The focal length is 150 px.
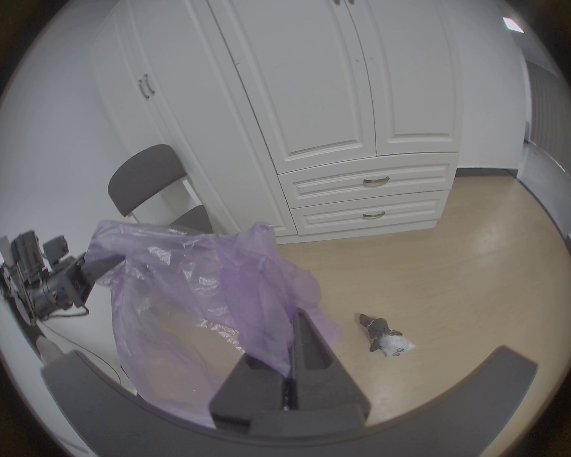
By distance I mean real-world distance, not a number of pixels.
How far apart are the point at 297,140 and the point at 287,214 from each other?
1.158ft

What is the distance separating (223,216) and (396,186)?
2.897 ft

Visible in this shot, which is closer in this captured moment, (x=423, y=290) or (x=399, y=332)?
(x=399, y=332)

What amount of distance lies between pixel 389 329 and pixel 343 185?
580 millimetres

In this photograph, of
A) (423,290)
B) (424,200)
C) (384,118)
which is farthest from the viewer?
(424,200)

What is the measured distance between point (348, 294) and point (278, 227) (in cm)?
48.3

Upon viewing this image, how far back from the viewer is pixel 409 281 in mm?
549

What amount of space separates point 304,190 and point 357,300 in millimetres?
523

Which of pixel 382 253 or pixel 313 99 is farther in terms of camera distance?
pixel 382 253

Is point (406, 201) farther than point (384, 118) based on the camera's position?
Yes

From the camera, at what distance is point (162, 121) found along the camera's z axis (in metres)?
0.48

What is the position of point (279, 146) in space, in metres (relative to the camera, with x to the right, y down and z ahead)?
(-0.021, -0.307, 0.543)

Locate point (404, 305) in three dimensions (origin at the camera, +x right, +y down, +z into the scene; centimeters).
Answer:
(48.1, 31.0, 49.0)

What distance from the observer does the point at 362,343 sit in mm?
455

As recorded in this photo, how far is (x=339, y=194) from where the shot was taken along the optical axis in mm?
645

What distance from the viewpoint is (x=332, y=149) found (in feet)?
1.71

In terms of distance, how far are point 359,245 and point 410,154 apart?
494 mm

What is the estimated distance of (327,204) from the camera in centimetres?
69.4

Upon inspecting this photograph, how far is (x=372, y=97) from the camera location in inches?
14.43

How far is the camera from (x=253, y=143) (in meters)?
0.55

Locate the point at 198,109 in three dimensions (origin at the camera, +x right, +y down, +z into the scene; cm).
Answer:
(-33.6, -45.7, 45.7)

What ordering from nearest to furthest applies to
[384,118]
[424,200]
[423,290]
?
[384,118]
[423,290]
[424,200]

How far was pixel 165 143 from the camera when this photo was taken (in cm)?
56.2
